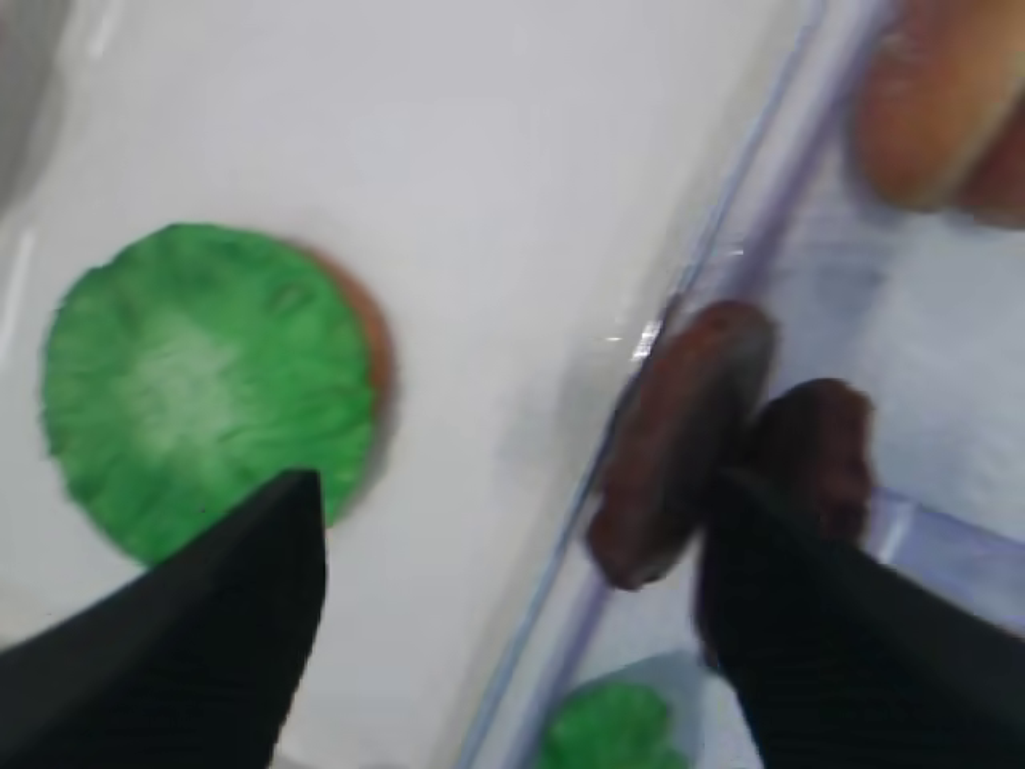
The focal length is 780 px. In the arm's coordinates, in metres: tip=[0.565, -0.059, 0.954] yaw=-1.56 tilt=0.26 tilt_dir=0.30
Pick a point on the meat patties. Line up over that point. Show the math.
Meat patties: pixel (681, 441)
Going straight down, the gripper lands at: (547, 370)
Error right in the picture ≈ 0.038 m
Error up in the picture ≈ -0.007 m
Picture right, in the arm's axes = (cos(yaw), sin(yaw)) = (cos(-1.56), sin(-1.56)) = (0.011, -1.000)
Picture up, in the arm's axes = (-sin(yaw), cos(yaw)) = (1.000, 0.011)
Move = error right · picture right + error up · picture up = 0.038 · (0.011, -1.000) + (-0.007) · (1.000, 0.011) = (-0.007, -0.038) m
New position = tip + move = (0.565, -0.059) + (-0.007, -0.038) = (0.558, -0.097) m
Distance to move = √((-0.007)² + (-0.038)²) = 0.039 m
Lined up before moving (within 0.02 m)? 0.039 ≥ 0.02, so no
